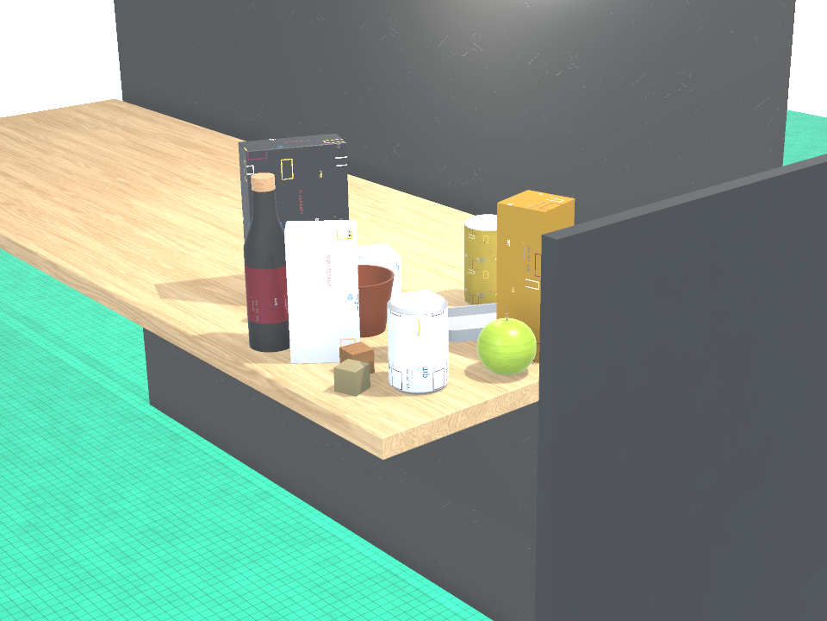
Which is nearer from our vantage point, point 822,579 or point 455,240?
point 822,579

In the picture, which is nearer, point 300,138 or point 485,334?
point 485,334

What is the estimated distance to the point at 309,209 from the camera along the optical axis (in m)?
1.985

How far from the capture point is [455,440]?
2.654m

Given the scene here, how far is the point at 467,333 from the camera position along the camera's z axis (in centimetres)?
187.4

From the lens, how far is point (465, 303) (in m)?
2.014

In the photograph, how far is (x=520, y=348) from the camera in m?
1.734

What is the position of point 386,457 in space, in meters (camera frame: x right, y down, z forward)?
(-0.031, 0.169, 1.622)

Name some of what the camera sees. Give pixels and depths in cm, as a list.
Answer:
- cube [351, 377]: 171.0 cm
- can [481, 260]: 196.1 cm

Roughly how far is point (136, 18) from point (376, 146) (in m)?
0.895

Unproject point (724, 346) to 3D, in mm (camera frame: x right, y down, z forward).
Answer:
(332, 38, 1502)

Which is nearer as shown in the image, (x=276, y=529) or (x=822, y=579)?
(x=822, y=579)

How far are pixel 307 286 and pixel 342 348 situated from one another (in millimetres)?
89

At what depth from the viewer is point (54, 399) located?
3.692 m

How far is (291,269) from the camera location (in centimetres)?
176.9

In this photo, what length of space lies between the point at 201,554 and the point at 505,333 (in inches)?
55.72

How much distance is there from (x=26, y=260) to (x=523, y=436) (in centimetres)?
90.2

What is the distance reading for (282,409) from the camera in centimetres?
312.7
